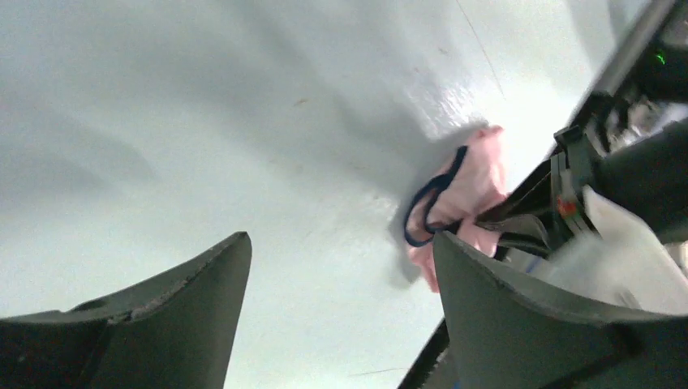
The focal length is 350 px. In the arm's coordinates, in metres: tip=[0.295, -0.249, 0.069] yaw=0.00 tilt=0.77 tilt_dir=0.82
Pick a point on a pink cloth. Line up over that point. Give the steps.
Pink cloth: at (476, 190)
Where the gripper would land: (284, 199)
Error right in the image ~ 0.155 m
Error up in the image ~ -0.020 m (measured in the arm's xy plane; from this camera angle, the point appears above the landing spot)
Image right, in the arm's axes = (cos(yaw), sin(yaw)) = (cos(0.00), sin(0.00)) = (1.000, 0.000)
Image up, in the arm's axes = (-sin(yaw), cos(yaw)) = (0.000, 1.000)
Move = error right * image right + error up * image up = 0.155 * (1.000, 0.000) + (-0.020) * (0.000, 1.000) = (0.155, -0.020) m
Target = tip + move = (0.295, -0.249) + (0.155, -0.020) = (0.450, -0.269) m
Distance to move = sqrt(0.155**2 + (-0.020)**2) = 0.156 m
Lined up to begin with (within 0.02 m)? 0.156 >= 0.02, so no
